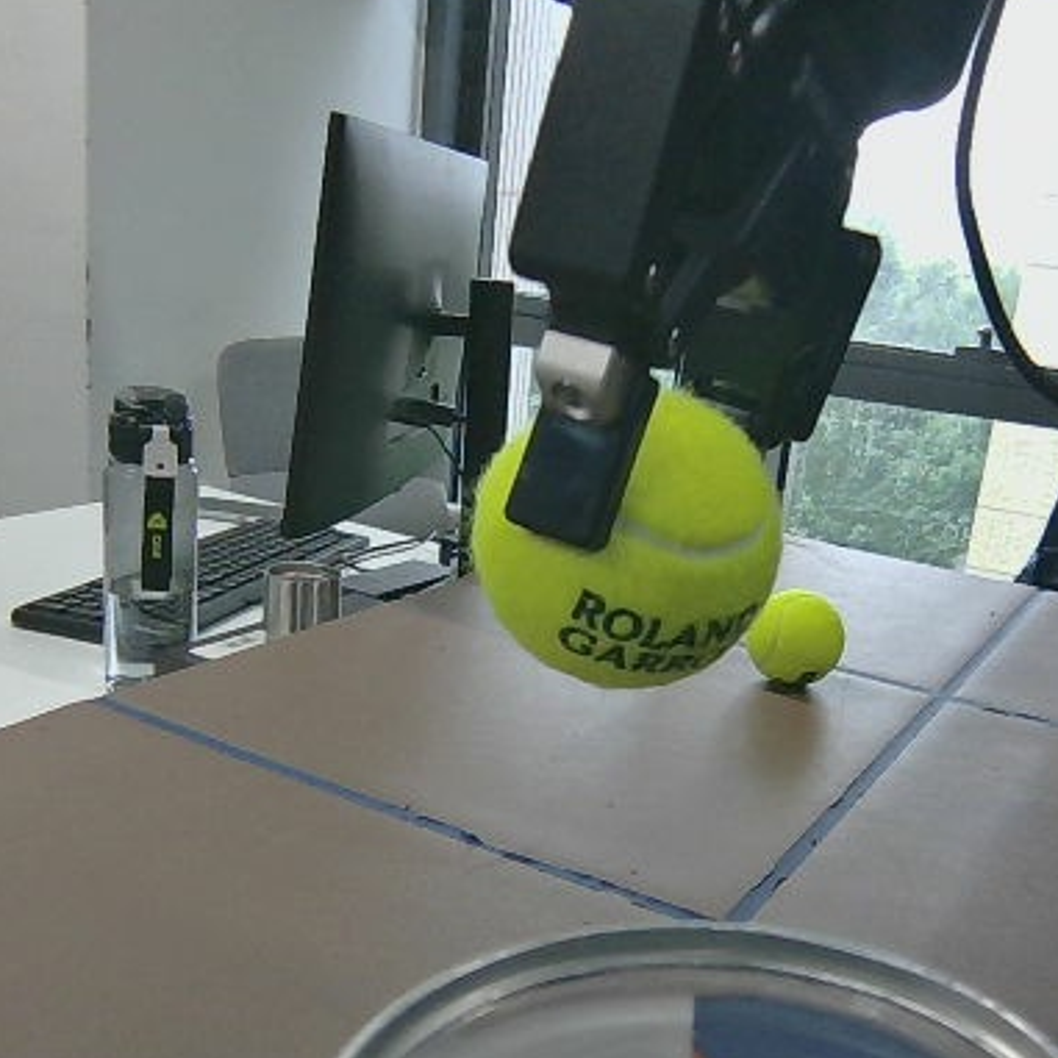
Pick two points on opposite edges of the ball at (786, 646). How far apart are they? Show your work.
Real size ≈ 6.6 cm
Edges: (762, 671), (831, 602)
Size in the image = √((831 − 762)² + (671 − 602)²) = 98 px
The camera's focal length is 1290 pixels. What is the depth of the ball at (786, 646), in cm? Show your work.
Depth = focal length × real size / size in the image = 1290 × 6.6 / 98 = 86.9 cm
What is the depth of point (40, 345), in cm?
220.8
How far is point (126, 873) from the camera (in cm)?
56.7
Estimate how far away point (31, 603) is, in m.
1.155
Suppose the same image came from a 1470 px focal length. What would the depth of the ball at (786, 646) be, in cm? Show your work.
Depth = focal length × real size / size in the image = 1470 × 6.6 / 98 = 99.0 cm
